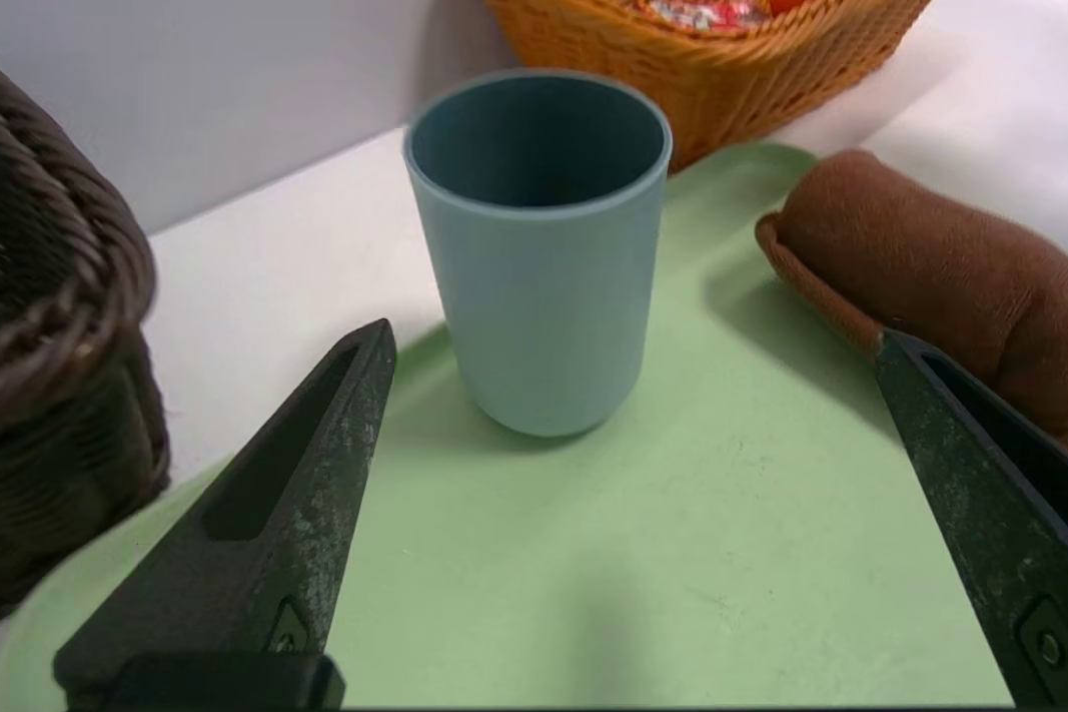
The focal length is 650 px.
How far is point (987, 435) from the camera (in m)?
0.091
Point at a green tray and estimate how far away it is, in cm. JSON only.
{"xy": [687, 559], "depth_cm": 20.5}
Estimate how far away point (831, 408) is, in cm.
24.4
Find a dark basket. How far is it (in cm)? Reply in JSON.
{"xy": [54, 414], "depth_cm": 14.9}
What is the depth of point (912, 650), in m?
0.185
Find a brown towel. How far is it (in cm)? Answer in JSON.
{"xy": [904, 261], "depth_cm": 22.0}
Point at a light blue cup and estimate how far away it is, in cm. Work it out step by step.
Location: (540, 146)
Opposite edges: (499, 420), (549, 71)
Span in the image = √((549 - 499)² + (420 - 71)²) = 353 px
Actual span ≈ 11.3 cm
Depth = focal length · actual span / span in the image = 650 · 11.3 / 353 = 20.8 cm
